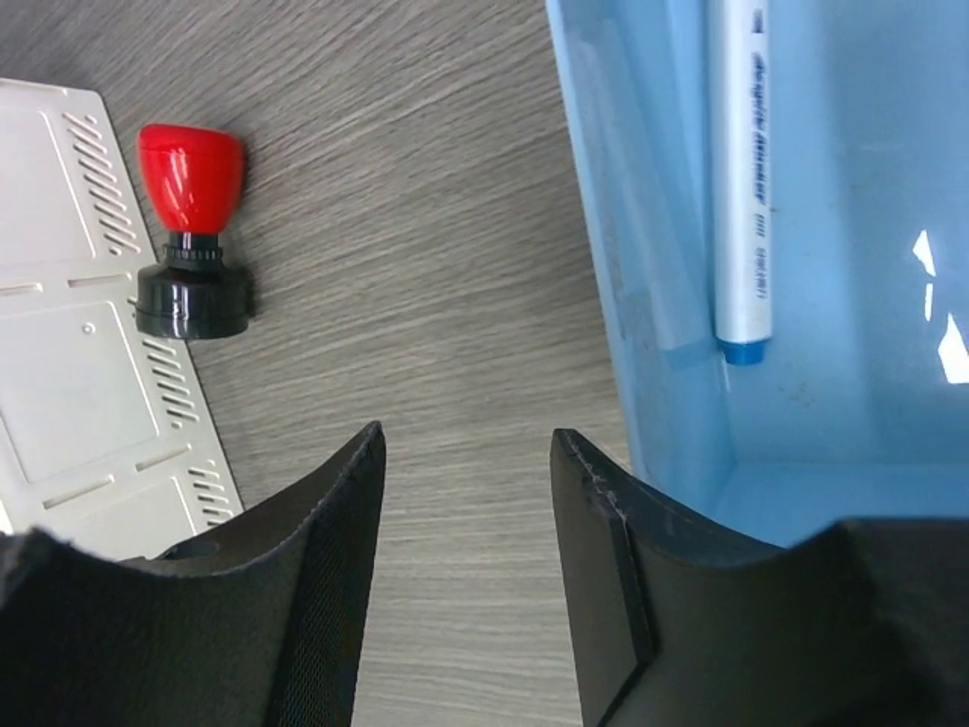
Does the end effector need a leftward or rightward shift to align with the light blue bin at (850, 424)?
Pretty sure it's right.
